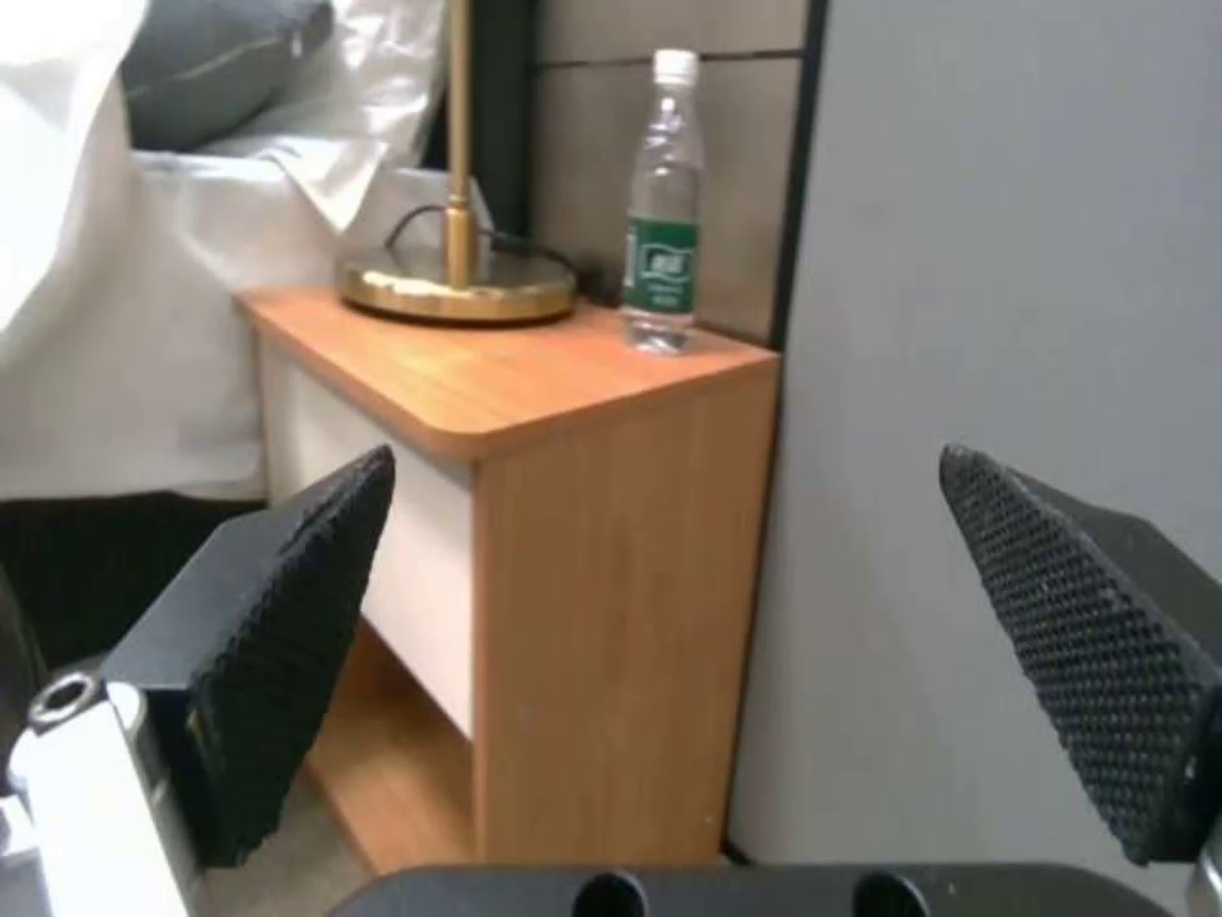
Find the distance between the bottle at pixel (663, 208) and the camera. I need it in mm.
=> 510 mm
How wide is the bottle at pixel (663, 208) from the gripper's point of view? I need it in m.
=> 0.058 m
